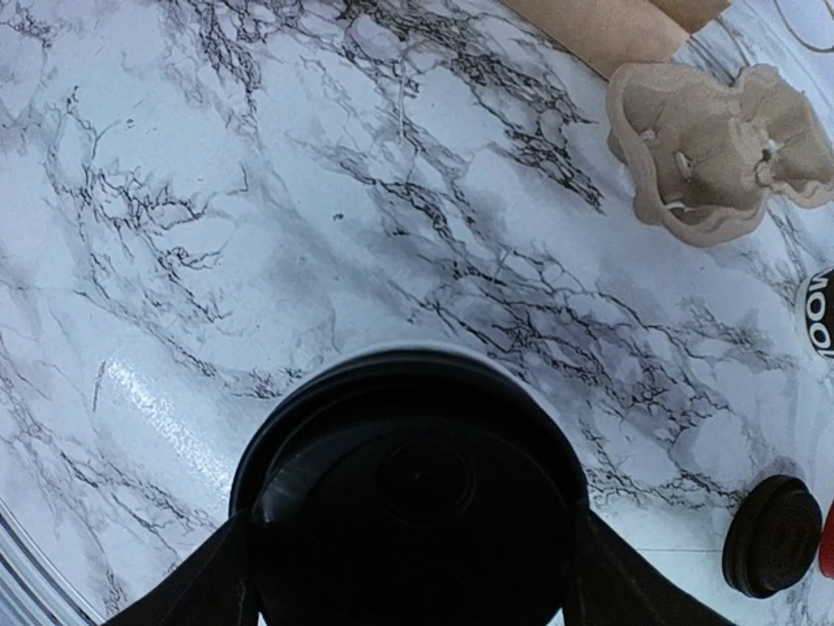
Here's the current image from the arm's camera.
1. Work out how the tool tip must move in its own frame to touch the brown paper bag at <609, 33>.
11.9 cm to the right; 14.1 cm up; 19.9 cm forward.
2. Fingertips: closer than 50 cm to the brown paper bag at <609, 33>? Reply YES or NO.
YES.
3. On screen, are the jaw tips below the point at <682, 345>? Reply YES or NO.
YES.
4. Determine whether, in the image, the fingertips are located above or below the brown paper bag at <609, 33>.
Below.
